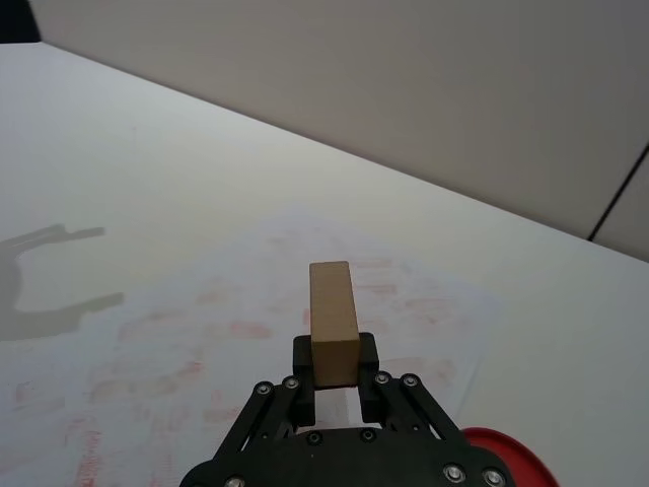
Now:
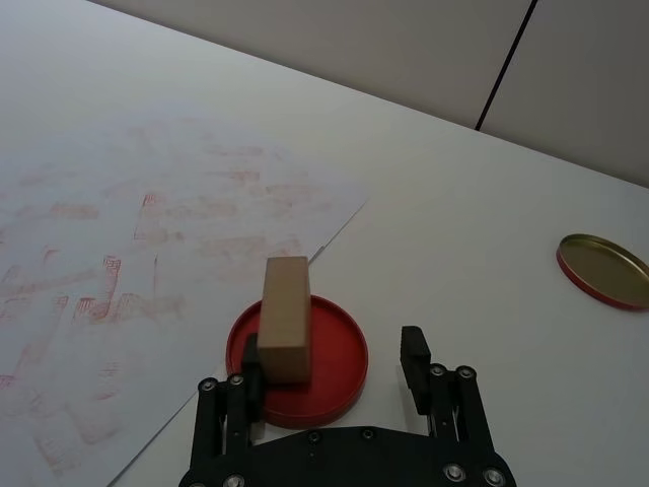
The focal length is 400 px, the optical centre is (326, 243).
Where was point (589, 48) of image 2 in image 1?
out of view
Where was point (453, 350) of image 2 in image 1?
out of view
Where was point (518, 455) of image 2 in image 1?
out of view
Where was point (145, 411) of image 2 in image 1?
out of view
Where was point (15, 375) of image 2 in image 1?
out of view
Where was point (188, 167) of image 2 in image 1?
hidden
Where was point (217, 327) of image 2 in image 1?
hidden
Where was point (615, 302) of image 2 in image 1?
out of view
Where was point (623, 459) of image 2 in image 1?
out of view
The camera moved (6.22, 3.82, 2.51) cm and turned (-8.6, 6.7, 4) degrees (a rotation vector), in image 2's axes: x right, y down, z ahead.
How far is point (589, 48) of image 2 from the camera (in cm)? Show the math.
Same point in image 1: out of view, so can't triangulate
Estimated depth: about 36.7 cm
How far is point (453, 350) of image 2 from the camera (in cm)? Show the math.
Same point in image 1: out of view, so can't triangulate
Estimated depth: about 22.5 cm
